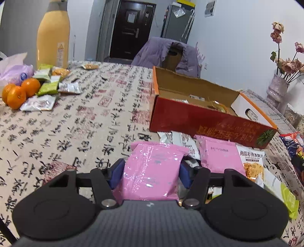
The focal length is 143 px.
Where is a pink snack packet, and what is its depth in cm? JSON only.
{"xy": [154, 171], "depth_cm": 12.5}
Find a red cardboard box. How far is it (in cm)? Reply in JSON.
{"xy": [207, 117], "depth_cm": 23.4}
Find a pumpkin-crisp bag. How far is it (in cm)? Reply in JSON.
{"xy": [253, 161], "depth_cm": 18.6}
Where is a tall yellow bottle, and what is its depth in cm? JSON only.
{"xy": [53, 36], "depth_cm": 33.3}
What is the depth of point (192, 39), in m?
2.327
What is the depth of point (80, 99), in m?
0.295
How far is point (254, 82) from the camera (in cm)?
93.3
